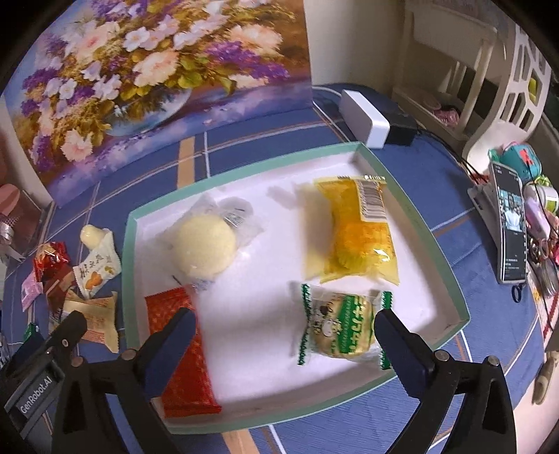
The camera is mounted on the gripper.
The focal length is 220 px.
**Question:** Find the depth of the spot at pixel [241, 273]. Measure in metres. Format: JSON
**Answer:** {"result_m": 0.192}

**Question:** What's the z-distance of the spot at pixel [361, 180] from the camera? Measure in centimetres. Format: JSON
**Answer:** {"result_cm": 17.3}

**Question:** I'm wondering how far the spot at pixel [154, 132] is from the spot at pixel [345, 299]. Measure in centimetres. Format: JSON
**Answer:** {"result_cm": 36.7}

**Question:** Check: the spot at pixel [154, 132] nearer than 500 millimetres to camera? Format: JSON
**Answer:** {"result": true}

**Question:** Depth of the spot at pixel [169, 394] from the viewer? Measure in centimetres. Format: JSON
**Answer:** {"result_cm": 13.2}

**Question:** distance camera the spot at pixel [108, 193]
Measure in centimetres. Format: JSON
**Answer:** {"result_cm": 26.9}

